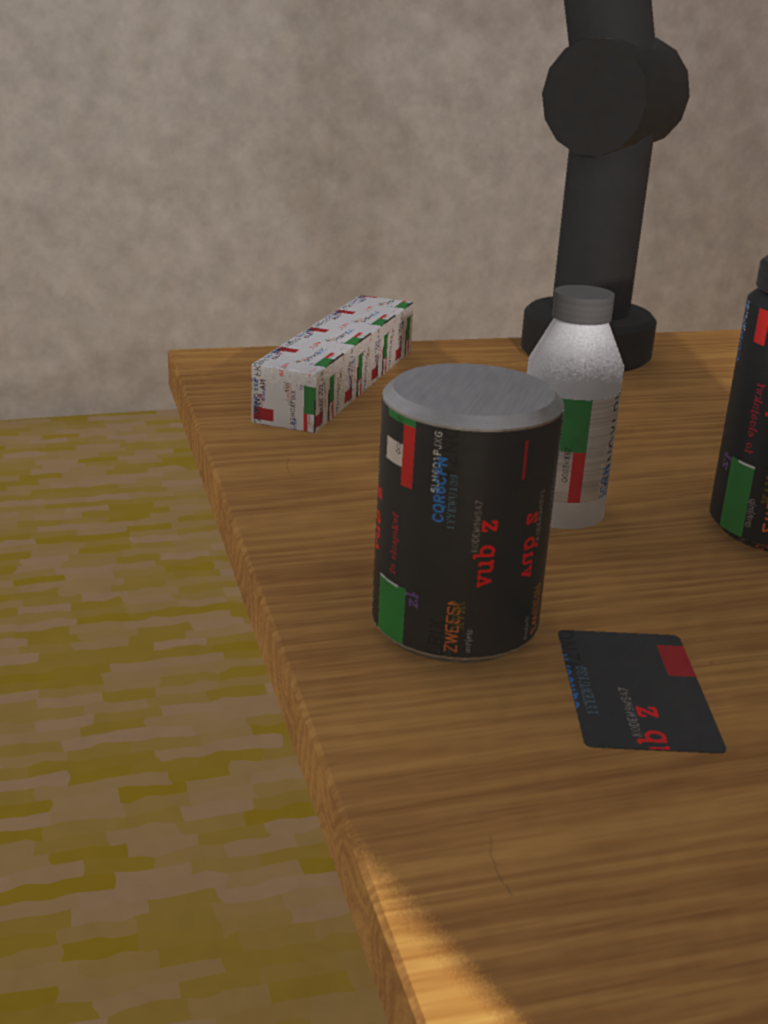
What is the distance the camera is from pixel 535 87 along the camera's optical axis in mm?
3172

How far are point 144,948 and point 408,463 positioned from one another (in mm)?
1180

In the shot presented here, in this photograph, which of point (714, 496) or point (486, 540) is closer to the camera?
point (486, 540)

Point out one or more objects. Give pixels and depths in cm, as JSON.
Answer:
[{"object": "can", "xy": [464, 509], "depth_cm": 45.4}, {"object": "card", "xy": [637, 693], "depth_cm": 47.1}]

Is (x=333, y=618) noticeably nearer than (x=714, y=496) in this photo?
Yes

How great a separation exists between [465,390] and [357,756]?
151 millimetres

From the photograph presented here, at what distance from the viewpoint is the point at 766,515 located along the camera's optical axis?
58.7cm

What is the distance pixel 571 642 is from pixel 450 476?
0.348 feet

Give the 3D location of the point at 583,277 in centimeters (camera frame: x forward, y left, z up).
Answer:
(85.7, -14.7, 17.3)

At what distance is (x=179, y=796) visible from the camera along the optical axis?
5.630 feet

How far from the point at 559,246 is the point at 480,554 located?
0.474 meters

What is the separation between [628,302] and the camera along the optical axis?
874 millimetres

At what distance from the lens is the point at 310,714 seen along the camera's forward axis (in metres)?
0.448

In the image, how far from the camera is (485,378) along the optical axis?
0.484m

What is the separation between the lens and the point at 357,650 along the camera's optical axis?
49.3 cm

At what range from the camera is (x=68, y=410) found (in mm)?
3132

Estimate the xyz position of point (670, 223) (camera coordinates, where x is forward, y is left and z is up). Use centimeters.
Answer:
(347.6, -85.7, 86.3)

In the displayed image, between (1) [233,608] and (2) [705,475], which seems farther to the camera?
(1) [233,608]
